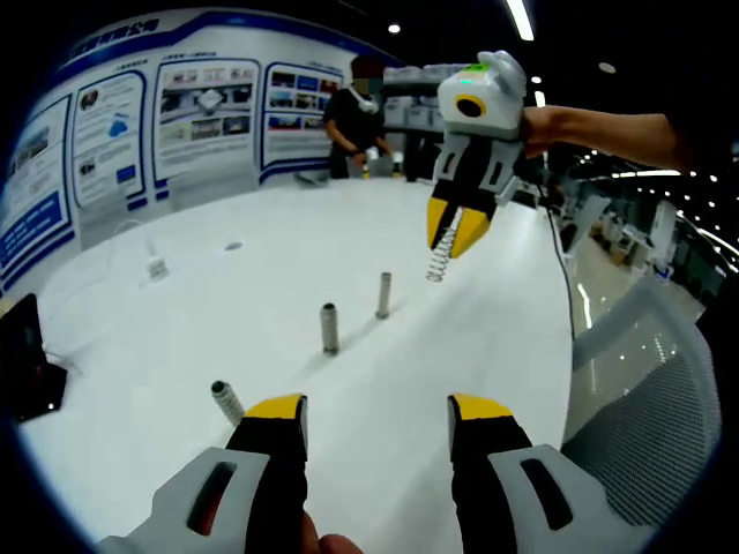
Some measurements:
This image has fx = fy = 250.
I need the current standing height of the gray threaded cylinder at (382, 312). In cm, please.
5.5 cm
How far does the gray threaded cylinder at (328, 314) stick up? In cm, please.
5.7 cm
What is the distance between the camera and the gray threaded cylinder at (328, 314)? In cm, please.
21.0 cm
